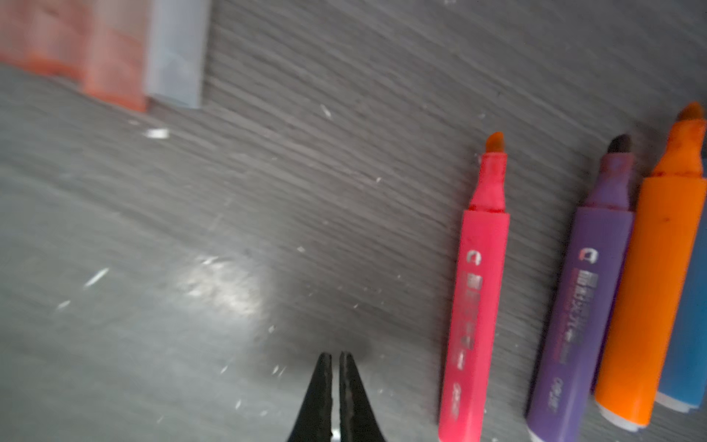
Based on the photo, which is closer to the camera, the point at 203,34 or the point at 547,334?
the point at 203,34

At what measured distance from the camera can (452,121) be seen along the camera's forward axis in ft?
0.308

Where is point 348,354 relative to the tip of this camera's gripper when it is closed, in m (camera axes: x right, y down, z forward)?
(0.005, -0.002, 0.003)

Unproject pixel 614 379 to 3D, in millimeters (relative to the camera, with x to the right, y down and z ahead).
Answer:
(117, 62, 105)

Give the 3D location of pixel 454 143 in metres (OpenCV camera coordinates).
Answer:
(0.045, -0.029, 0.095)

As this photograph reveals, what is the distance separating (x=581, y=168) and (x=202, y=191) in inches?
5.87

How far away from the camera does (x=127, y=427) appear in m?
0.104

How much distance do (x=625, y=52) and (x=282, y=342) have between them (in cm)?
17.0

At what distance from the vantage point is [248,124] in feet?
0.296

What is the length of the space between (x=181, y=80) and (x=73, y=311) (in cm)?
9.3

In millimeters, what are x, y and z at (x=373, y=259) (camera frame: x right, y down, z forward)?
(14, 14, 100)

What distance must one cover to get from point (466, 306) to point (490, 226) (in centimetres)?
3.0

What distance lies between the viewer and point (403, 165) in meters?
0.095

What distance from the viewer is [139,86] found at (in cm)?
8.2

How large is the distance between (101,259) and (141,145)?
0.044m

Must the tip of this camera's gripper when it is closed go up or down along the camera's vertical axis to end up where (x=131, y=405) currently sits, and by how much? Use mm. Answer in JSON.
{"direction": "down", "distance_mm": 21}

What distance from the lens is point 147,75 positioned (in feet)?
0.256

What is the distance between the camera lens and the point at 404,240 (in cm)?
10.0

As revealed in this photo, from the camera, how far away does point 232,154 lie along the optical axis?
9.1 cm

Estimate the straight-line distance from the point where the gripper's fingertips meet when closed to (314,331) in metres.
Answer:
0.015

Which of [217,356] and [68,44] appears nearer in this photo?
[68,44]

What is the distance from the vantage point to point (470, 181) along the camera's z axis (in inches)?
3.84

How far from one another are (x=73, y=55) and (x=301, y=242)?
0.088 metres

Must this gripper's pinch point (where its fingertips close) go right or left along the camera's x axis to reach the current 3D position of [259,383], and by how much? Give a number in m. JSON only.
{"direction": "left", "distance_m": 0.032}
